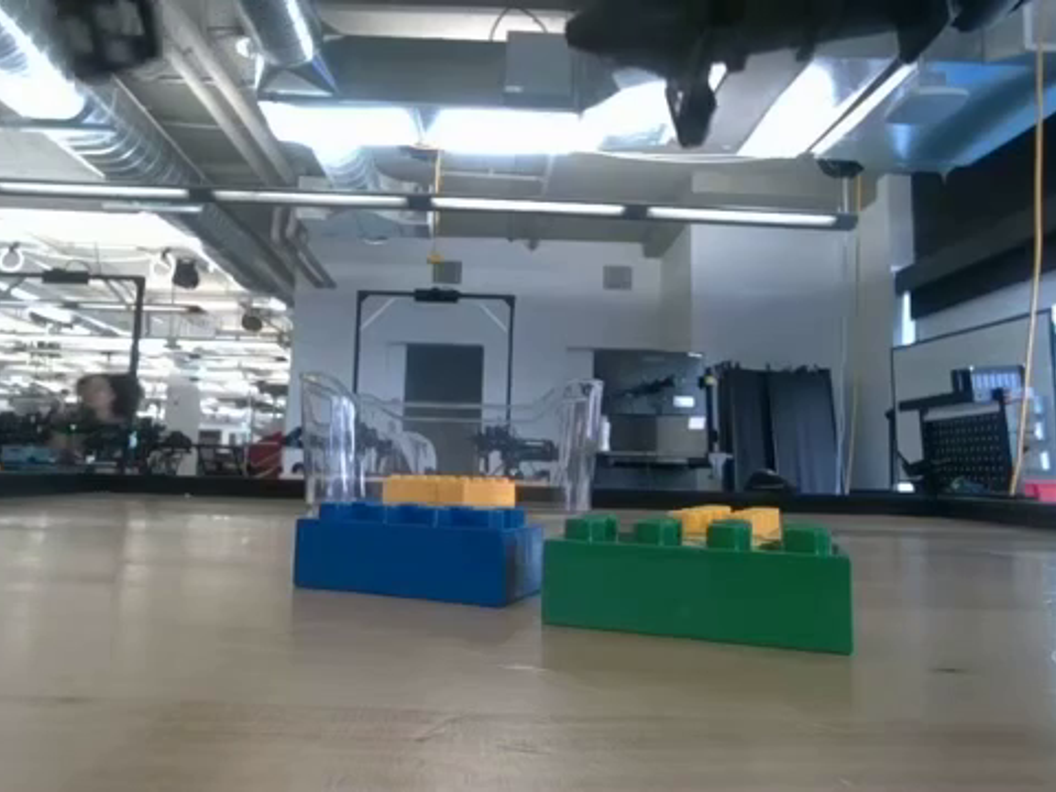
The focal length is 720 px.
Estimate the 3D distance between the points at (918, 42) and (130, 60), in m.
0.453
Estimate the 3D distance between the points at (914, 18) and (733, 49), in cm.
10.7
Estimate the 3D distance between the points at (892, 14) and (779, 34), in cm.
6.6
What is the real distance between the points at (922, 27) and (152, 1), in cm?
43.6
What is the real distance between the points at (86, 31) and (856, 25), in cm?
43.6
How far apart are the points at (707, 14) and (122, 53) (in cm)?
32.8
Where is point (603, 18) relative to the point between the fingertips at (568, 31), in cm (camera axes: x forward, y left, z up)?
-1.1, -2.0, 0.2
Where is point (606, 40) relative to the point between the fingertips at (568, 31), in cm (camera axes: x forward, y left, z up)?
-0.7, -2.1, -0.9
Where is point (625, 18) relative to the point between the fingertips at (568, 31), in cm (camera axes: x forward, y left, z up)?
-1.7, -3.1, -0.1
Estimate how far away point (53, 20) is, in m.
0.361
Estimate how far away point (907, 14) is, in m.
0.419
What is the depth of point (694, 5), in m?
0.392
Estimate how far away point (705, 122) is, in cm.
47.6
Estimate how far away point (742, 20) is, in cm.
40.7
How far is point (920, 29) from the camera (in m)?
0.419
